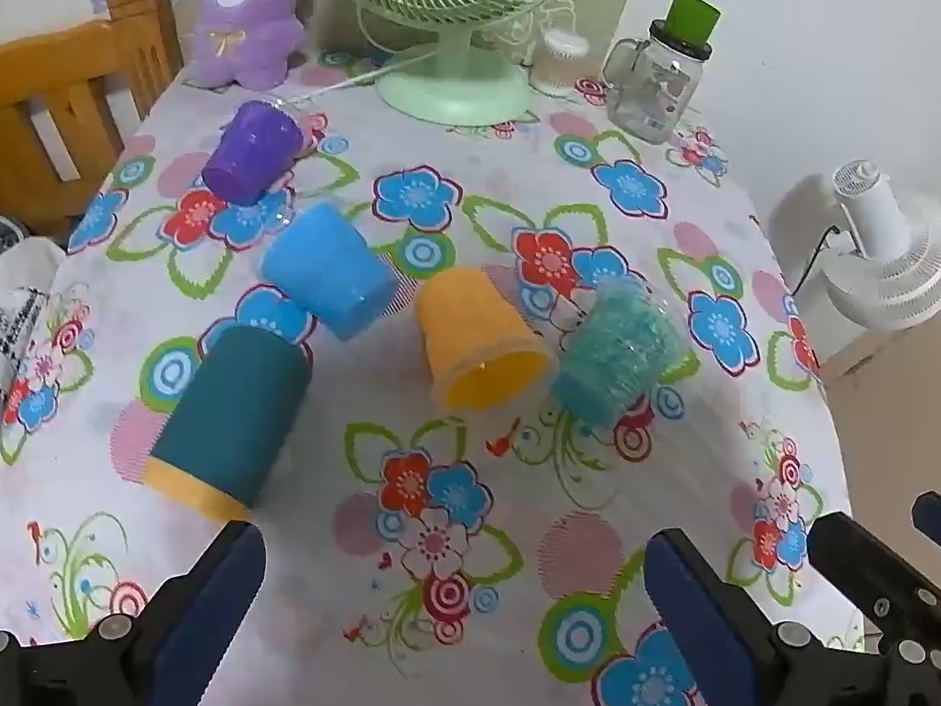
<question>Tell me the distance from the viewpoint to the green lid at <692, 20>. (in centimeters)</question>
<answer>34.7</answer>
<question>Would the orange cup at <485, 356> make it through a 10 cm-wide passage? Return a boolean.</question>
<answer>true</answer>
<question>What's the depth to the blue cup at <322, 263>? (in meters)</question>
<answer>0.284</answer>
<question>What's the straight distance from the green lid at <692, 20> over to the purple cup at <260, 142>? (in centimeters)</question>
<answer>43.8</answer>
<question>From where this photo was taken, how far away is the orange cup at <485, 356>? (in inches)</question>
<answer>9.9</answer>
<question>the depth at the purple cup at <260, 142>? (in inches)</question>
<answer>13.1</answer>
